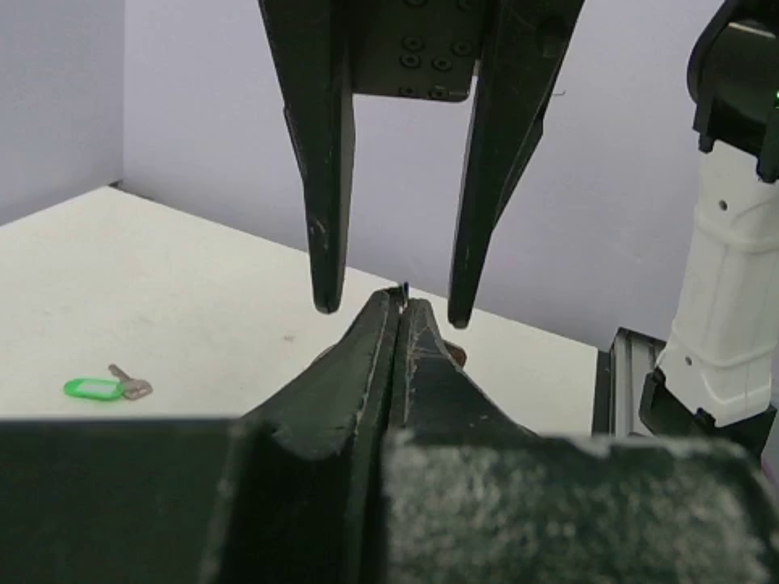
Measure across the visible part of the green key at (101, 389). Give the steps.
Actual span ≈ 4.7 cm
Endpoints: (63, 389), (123, 389)
Span in the image = 123 - 63 = 60 px
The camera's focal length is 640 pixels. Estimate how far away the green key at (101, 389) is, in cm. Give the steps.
Distance = focal length × actual span / span in the image = 640 × 4.7 / 60 = 50.1 cm
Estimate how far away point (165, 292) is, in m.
0.688
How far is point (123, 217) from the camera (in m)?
0.819
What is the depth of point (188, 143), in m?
0.885
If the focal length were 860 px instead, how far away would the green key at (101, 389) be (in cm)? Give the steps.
Distance = focal length × actual span / span in the image = 860 × 4.7 / 60 = 67.4 cm
